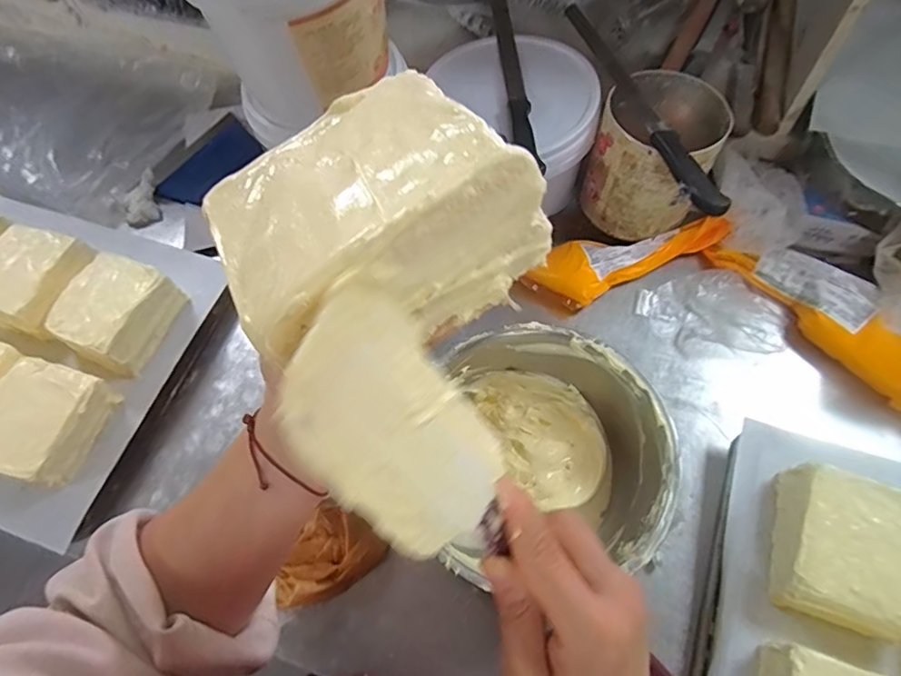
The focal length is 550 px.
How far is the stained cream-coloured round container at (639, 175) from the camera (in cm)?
71.0
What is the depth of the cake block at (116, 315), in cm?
69.5
